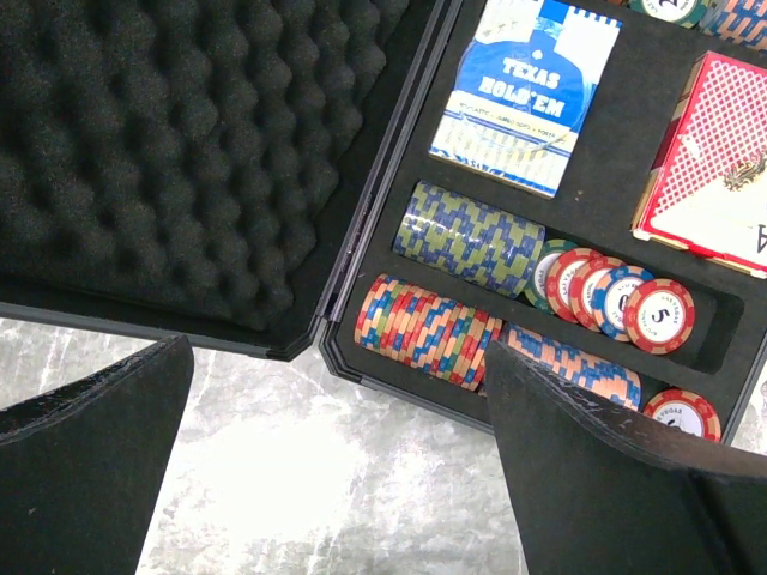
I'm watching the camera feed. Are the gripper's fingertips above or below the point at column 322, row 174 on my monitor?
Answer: below
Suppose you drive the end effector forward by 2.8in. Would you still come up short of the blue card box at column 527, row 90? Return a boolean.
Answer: true
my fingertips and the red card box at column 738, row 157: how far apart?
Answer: 223mm
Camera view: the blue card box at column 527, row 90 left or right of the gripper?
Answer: right
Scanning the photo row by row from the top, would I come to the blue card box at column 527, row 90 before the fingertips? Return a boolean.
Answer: true
